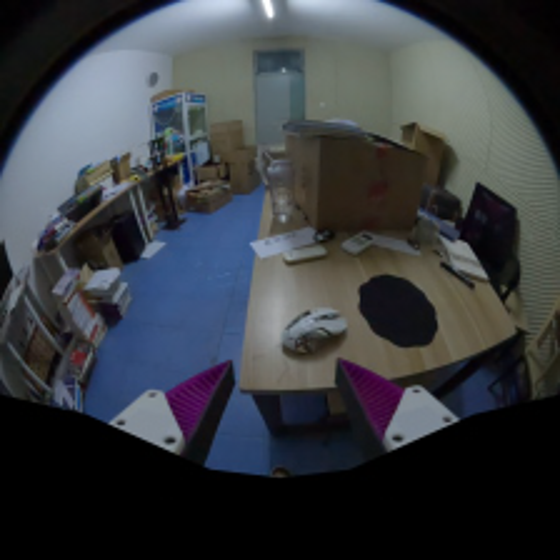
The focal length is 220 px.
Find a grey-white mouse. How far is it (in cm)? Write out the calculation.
Location: (313, 328)
Edges: (282, 347), (339, 314)
Apparent size = sqrt((339 - 282)^2 + (347 - 314)^2) = 66 px
Actual size: about 12.0 cm
Depth = focal length * actual size / apparent size = 220 * 12.0 / 66 = 40.0 cm
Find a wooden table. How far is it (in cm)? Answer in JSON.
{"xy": [376, 358], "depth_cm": 35.2}
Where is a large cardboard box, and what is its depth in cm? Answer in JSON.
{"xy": [356, 176], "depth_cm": 57.3}
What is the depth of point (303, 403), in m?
0.921
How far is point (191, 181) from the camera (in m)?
2.867
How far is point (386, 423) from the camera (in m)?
0.069
